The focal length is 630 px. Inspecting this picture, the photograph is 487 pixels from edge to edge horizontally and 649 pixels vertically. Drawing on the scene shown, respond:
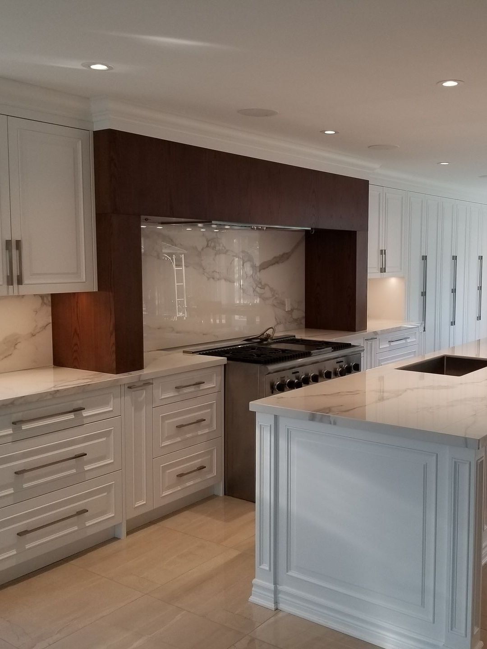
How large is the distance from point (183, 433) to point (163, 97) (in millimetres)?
1913

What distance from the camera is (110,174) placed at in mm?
3408

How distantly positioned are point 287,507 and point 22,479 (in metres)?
1.25

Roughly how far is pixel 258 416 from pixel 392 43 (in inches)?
64.5

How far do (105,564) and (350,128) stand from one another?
3007 millimetres

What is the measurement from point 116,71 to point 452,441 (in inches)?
84.7

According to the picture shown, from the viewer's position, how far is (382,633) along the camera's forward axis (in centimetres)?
248

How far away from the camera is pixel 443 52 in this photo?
2.66m

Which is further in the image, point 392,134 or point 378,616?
point 392,134

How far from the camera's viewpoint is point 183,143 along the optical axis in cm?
381

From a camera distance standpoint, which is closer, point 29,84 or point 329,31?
point 329,31

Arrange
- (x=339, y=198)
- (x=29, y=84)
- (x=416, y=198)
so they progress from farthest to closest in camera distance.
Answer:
(x=416, y=198) → (x=339, y=198) → (x=29, y=84)

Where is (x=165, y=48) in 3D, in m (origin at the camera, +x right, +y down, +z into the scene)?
(-0.32, -1.13, 2.60)

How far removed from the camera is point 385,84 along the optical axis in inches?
123

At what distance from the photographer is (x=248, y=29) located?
93.7 inches

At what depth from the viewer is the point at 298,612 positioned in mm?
2705

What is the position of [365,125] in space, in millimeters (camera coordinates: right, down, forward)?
(777, -1272, 4031)

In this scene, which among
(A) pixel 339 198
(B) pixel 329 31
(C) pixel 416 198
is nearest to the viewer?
(B) pixel 329 31

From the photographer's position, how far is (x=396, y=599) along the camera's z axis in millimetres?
2453

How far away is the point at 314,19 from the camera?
229 centimetres

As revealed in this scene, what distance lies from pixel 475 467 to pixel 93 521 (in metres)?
2.00

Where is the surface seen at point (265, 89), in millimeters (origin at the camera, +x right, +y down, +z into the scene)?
(113, -1192, 3205)

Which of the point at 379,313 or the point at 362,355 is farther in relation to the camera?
the point at 379,313
